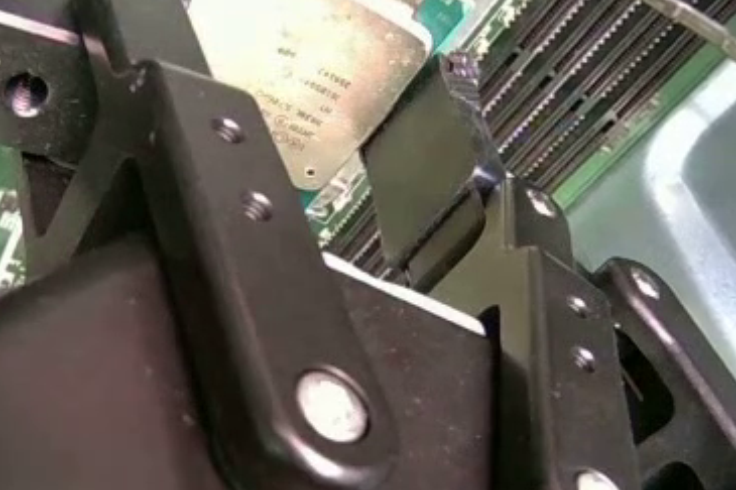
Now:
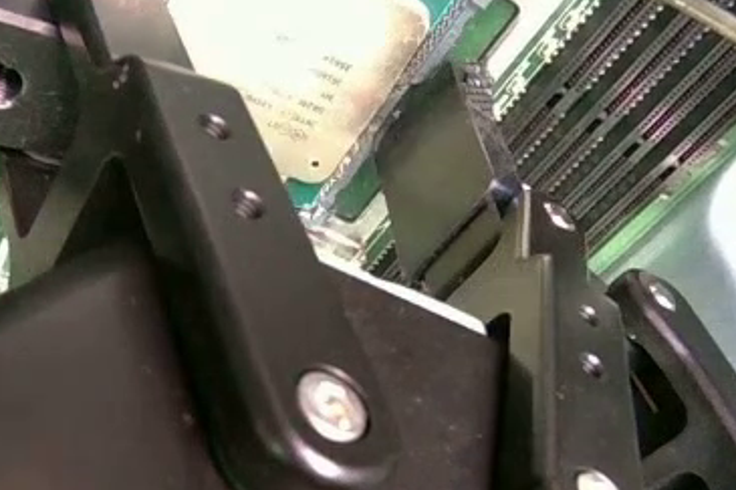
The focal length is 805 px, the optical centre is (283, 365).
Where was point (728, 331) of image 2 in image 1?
[654, 258]
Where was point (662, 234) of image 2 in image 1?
[606, 184]
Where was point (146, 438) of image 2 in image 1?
on the gripper
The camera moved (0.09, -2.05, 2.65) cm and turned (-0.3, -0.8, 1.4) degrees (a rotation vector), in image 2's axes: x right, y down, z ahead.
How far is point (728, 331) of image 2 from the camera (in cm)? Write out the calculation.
In image 1: (654, 258)
Lens distortion: small
Corrected for the turn = (654, 258) rotated by (0.3, 0.8, -1.4) degrees = (665, 244)
Shift in y = 244 - 331 = -87 px
Pixels from centre = 244 - 365 = -121 px
Depth = (focal length · move down - pixels from centre · move ahead) / shift = (805 · (-2.05) - (-121) · 2.65) / (-87) = (-1650.25 - (-320.65)) / (-87) = -1329.6 / (-87) = 15.3 cm
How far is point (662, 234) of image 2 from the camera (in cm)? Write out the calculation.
In image 1: (606, 184)
Lens distortion: small
Corrected for the turn = (606, 184) rotated by (0.3, 0.8, -1.4) degrees = (615, 170)
Shift in y = 170 - 234 = -64 px
Pixels from centre = 170 - 365 = -195 px
Depth = (focal length · move down - pixels from centre · move ahead) / shift = (805 · (-2.05) - (-195) · 2.65) / (-64) = (-1650.25 - (-516.75)) / (-64) = -1133.5 / (-64) = 17.7 cm
